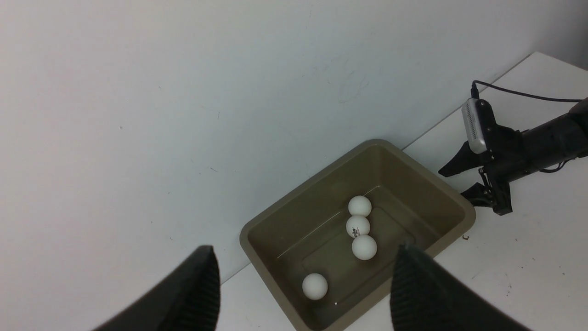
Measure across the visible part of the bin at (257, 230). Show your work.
Real size ≈ 30.5 cm
Edge pixels: (271, 293), (435, 175)
Size in pixels = √((435 − 271)² + (293 − 175)²) = 202 px
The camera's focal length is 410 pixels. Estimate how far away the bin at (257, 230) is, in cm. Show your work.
Depth = focal length × real size ÷ size in pixels = 410 × 30.5 ÷ 202 = 61.9 cm
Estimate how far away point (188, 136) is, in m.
0.50
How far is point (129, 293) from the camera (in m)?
0.60
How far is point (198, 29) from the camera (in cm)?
43.6
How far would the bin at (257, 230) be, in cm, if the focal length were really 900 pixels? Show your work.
Depth = focal length × real size ÷ size in pixels = 900 × 30.5 ÷ 202 = 135.9 cm
